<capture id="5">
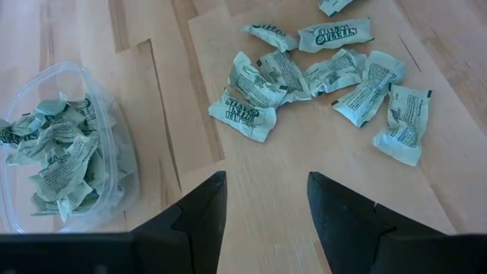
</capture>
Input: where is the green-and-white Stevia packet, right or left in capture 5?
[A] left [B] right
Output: B
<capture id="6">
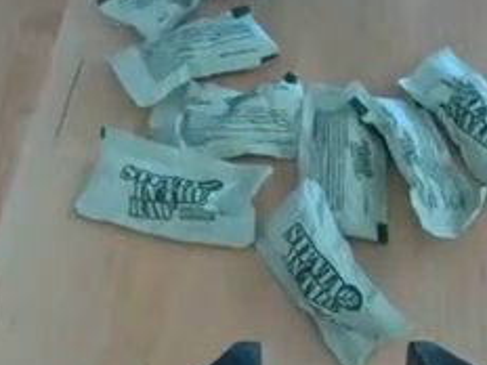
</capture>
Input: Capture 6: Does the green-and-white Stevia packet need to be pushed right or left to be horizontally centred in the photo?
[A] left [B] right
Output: B
